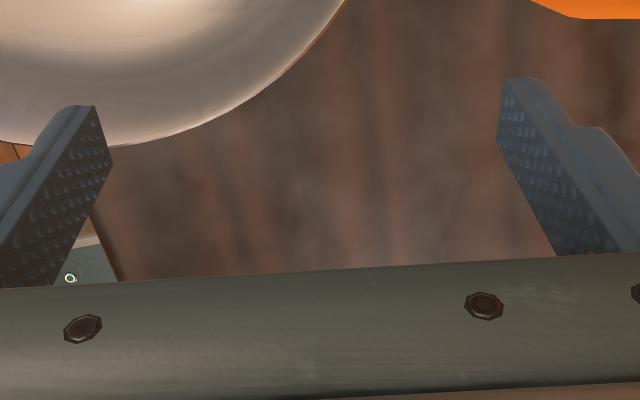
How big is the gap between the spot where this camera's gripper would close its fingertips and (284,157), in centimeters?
20.9

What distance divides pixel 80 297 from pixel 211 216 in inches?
12.39

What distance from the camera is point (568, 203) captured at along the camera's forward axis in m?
0.118

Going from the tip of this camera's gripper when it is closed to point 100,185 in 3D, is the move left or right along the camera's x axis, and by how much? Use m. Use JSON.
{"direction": "left", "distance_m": 0.055}

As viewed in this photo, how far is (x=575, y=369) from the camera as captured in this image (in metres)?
0.063

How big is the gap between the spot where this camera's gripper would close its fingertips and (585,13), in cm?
10.6

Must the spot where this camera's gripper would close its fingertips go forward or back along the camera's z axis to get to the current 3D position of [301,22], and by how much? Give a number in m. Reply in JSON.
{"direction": "forward", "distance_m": 0.096}

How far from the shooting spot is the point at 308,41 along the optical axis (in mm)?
248

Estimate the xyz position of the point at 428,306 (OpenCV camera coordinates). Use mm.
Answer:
(14, 13, 72)

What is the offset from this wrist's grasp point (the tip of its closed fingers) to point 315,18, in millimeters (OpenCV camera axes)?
(3, -58, 89)

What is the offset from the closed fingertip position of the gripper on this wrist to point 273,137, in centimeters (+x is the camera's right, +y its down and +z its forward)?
(-2.4, -1.8, 20.2)

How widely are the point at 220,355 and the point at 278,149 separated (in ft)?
1.000

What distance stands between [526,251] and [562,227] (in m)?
0.307

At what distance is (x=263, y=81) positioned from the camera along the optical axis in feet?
0.839

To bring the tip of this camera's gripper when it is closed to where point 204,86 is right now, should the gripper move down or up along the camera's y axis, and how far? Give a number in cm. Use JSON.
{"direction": "up", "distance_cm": 3.3}

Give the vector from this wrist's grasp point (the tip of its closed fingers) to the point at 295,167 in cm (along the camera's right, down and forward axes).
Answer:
(-1.1, 0.1, 21.2)

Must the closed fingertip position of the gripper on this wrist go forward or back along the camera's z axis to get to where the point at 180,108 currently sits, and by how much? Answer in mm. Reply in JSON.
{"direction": "forward", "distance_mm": 111}

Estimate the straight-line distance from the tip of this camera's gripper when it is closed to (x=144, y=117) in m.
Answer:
0.139

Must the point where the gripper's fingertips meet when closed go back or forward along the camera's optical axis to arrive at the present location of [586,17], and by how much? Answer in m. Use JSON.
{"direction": "forward", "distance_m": 0.037}

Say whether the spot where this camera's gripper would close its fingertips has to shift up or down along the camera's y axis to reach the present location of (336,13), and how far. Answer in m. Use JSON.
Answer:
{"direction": "up", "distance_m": 0.057}
